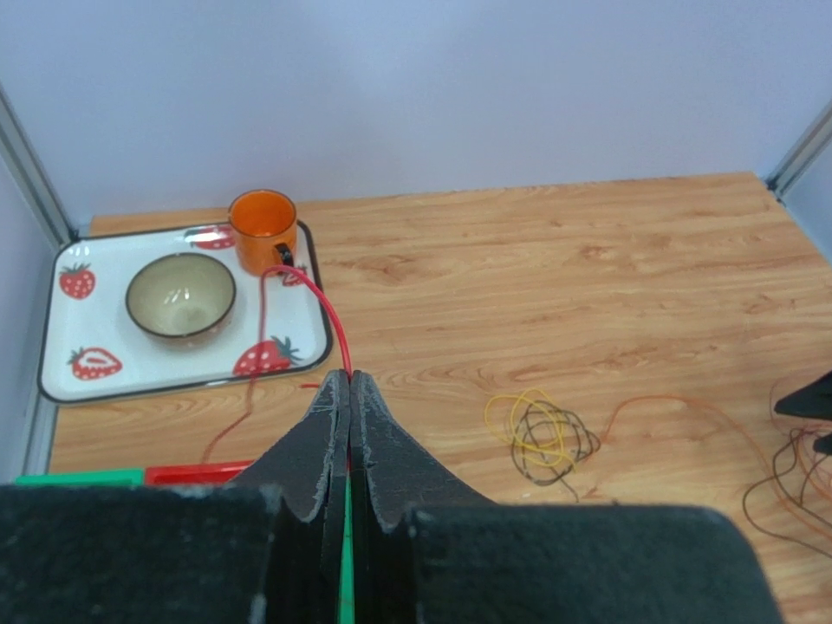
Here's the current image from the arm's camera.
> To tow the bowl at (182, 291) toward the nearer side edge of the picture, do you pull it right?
no
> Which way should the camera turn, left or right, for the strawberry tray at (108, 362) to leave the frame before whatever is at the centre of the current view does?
right
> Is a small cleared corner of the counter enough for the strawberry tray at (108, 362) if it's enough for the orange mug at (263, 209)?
no
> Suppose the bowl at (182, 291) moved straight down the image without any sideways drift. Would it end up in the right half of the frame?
no
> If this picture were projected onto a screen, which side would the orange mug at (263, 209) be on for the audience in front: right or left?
left
